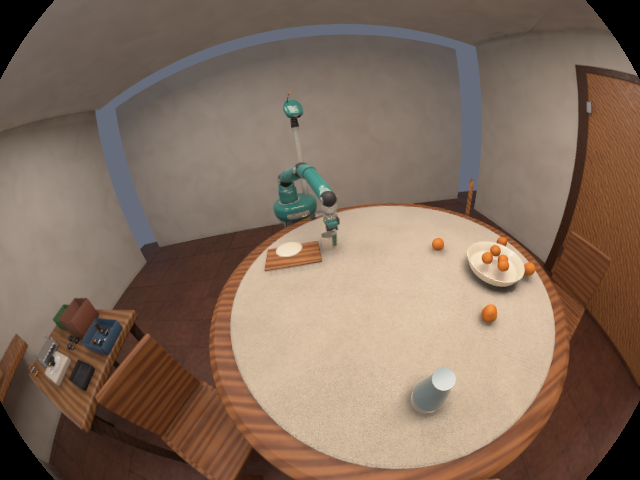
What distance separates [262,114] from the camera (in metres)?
2.511

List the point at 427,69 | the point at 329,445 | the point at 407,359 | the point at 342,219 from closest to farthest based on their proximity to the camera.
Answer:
1. the point at 329,445
2. the point at 407,359
3. the point at 342,219
4. the point at 427,69

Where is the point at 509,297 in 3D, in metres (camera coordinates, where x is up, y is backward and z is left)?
(-0.247, -0.651, -0.815)

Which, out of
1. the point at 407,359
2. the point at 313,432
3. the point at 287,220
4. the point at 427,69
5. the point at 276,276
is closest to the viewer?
the point at 313,432

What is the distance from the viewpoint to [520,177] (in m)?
1.843

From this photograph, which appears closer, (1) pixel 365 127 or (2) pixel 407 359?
(2) pixel 407 359

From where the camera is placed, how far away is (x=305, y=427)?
430 mm

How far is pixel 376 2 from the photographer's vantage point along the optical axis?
43.94 inches

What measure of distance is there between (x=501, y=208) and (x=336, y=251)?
285.8cm

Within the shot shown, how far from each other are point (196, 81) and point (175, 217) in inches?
87.22

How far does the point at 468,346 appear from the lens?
0.544m

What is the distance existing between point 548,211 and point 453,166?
6.262 feet

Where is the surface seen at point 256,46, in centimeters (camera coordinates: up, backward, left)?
(259.6, -197.9, 85.2)

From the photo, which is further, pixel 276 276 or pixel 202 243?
pixel 202 243

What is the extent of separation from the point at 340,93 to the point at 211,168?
2.128m

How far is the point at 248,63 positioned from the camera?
210.0cm

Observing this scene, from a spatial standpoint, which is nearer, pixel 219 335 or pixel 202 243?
pixel 219 335

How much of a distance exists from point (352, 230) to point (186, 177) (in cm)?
285.1

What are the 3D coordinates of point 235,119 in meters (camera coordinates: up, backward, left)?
(1.658, -2.492, 1.162)

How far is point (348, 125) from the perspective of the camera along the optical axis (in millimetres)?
2702

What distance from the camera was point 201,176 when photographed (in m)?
2.829

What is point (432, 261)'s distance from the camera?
953 mm

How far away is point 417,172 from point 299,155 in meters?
2.334
